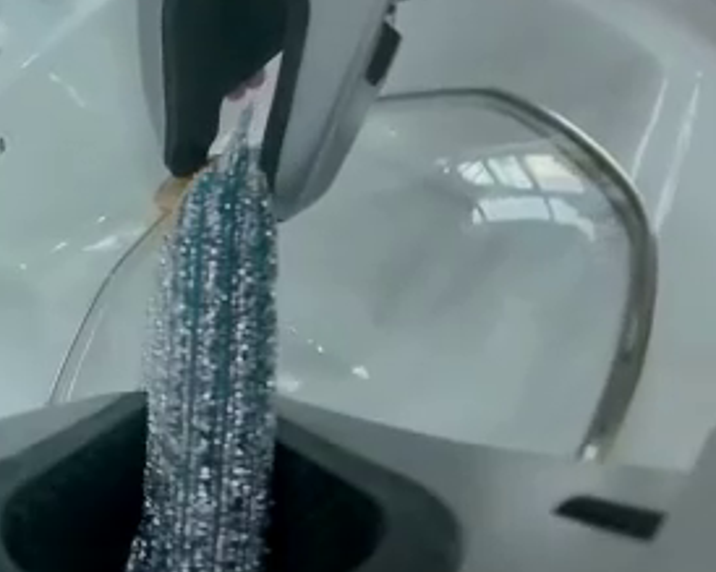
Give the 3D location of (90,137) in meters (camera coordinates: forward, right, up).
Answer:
(0.215, -0.182, 0.102)

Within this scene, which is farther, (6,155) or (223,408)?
(6,155)

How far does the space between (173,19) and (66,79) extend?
141 mm

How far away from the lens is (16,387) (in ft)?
0.579

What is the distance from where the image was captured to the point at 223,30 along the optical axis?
130mm

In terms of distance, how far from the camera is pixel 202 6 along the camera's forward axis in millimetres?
115

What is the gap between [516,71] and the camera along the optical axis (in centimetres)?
22.0

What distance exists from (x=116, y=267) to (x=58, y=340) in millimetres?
70

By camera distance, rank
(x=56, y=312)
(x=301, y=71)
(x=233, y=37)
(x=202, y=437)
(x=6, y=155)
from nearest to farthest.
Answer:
1. (x=202, y=437)
2. (x=301, y=71)
3. (x=233, y=37)
4. (x=6, y=155)
5. (x=56, y=312)

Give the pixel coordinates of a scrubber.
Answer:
[218, 309]

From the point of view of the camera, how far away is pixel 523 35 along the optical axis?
208 mm

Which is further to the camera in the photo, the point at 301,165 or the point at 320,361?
the point at 320,361

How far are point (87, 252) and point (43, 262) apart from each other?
38 millimetres

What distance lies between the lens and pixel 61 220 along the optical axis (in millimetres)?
236

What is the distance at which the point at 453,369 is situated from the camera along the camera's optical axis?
24.8cm

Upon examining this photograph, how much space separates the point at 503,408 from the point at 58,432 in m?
0.221

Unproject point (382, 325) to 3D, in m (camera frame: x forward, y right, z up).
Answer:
(0.267, 0.016, -0.025)

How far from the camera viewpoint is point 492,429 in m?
0.234
